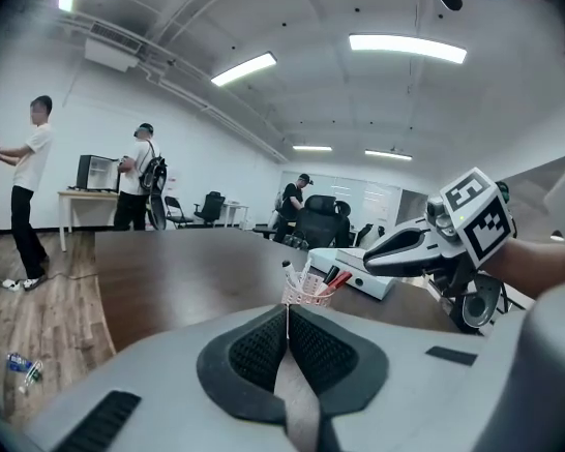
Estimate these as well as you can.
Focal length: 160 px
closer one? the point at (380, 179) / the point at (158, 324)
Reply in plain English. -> Looks like the point at (158, 324).
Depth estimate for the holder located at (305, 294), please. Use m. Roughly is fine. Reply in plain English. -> Close to 0.2 metres.
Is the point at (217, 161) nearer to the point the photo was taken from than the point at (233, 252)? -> No
